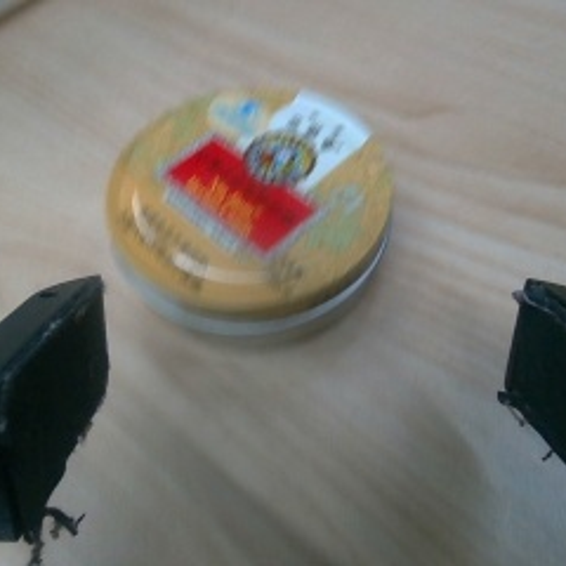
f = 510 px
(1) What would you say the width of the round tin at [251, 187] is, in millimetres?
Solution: Approximately 66 mm
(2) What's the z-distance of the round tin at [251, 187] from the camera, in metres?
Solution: Approximately 0.123 m
